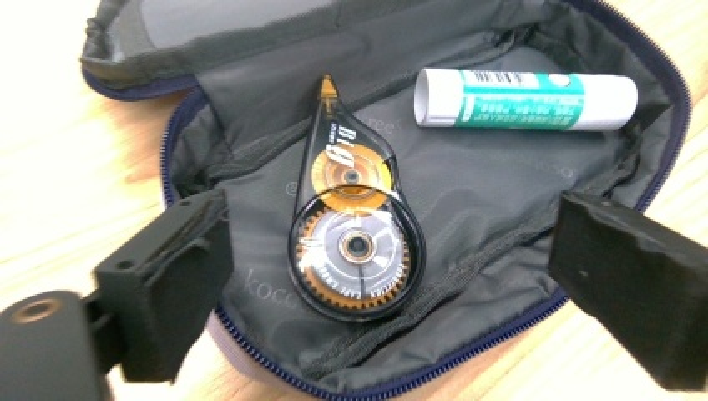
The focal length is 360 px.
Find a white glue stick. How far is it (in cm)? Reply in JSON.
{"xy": [485, 99], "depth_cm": 15.3}
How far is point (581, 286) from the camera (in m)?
0.082
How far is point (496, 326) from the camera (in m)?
0.118
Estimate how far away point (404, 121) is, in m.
0.171
